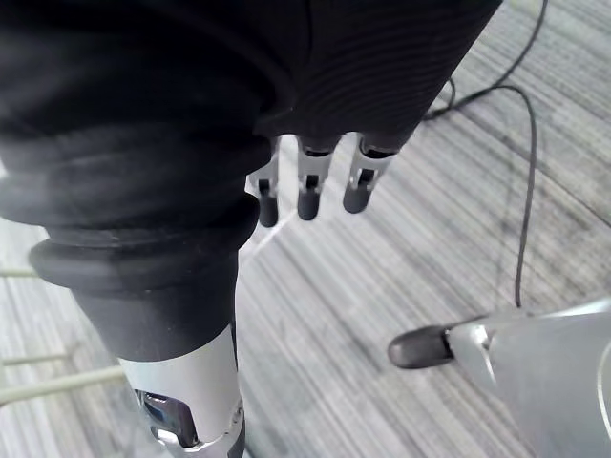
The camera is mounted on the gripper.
Along the viewing direction, how far away is point (x=248, y=270)? Give it in centimetres. Digits only. 73.2
Between point (x=196, y=411) and point (x=427, y=165), how much farther out is the latter? Give it in centimetres. Digits only. 48.7
does the camera sit more than 5.1cm from point (x=205, y=390) yes
What is the depth value of point (x=336, y=283)? Give it in centimetres. Digits only. 62.2
What is the true 3D distance from point (x=196, y=411) to point (x=444, y=322)? Give it in centimetres. Digits only. 54.7
Tell me the distance between point (x=248, y=270) and point (x=427, y=165). Give it in centimetres. Digits only. 47.0
